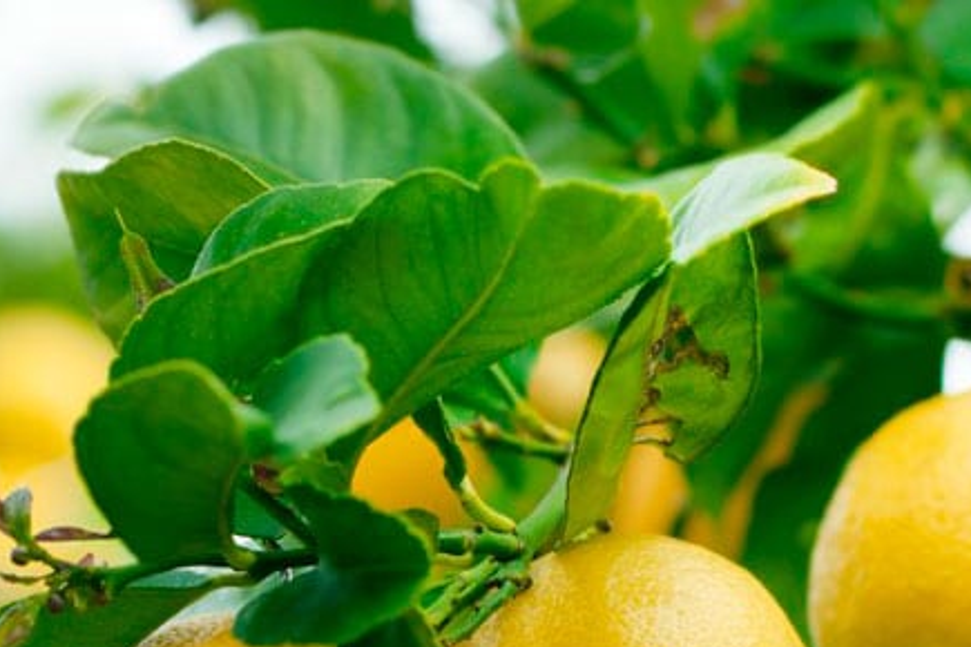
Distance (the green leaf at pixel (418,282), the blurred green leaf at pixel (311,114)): 0.10 meters
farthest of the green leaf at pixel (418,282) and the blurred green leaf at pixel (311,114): the blurred green leaf
